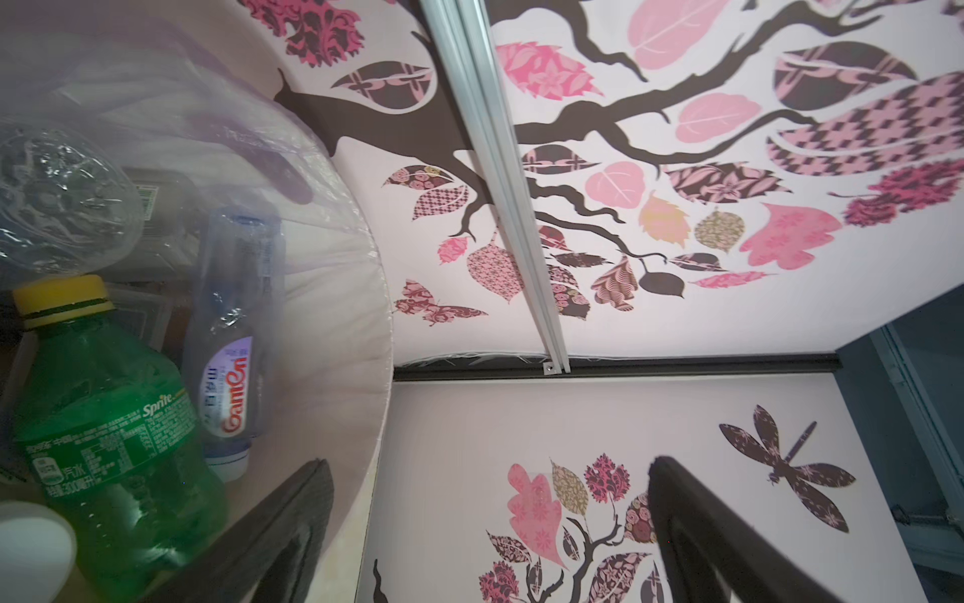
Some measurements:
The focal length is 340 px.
**Question:** With pixel rows counted downward from the top edge, which has the larger row number, the green plastic bottle at 105,421 or the yellow cap at 88,285?
A. the yellow cap B. the green plastic bottle
**Answer:** B

**Question:** Going by the picture, should the green plastic bottle at 105,421 be shifted left or right to make it less off-centre?
A. right B. left
**Answer:** A

**Question:** Seen from the camera, would moving leftward make the gripper's sideways miss of the yellow cap at 88,285 worse?
A. no B. yes
**Answer:** A

